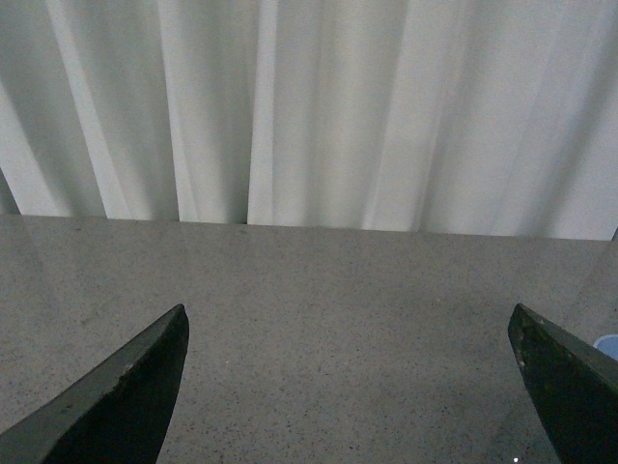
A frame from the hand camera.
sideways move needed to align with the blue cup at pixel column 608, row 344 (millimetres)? Best guess: 265 mm to the right.
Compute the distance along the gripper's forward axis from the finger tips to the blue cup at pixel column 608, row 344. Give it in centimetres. 17.4 cm.
